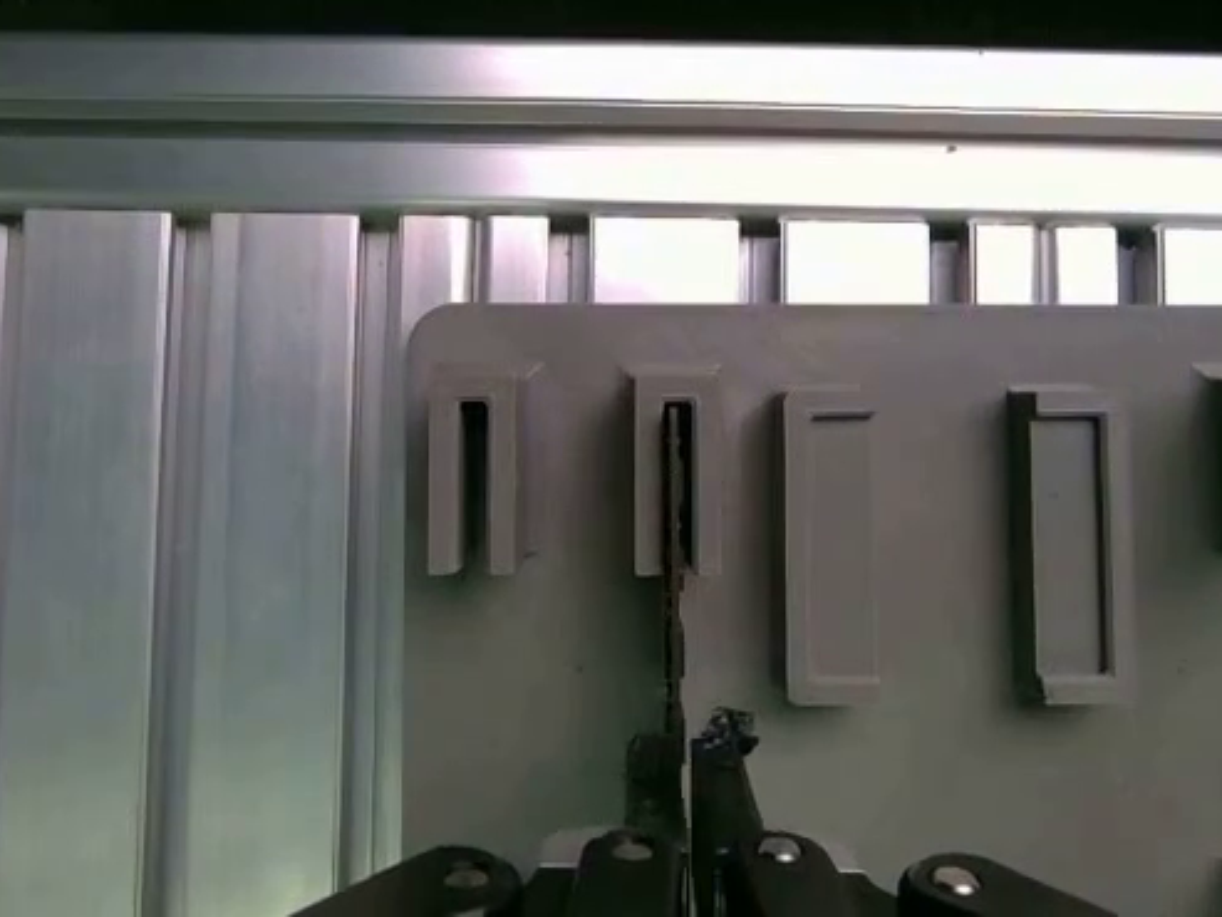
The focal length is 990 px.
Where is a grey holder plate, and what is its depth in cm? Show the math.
Pixel: (980, 596)
Edge pixels: (899, 871), (902, 311)
Apparent span = √((902 - 899)² + (871 - 311)²) = 560 px
Actual span ≈ 11.0 cm
Distance = focal length · actual span / apparent span = 990 · 11.0 / 560 = 19.4 cm
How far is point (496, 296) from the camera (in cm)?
20.0
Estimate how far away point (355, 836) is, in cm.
19.6
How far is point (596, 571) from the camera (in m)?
0.19
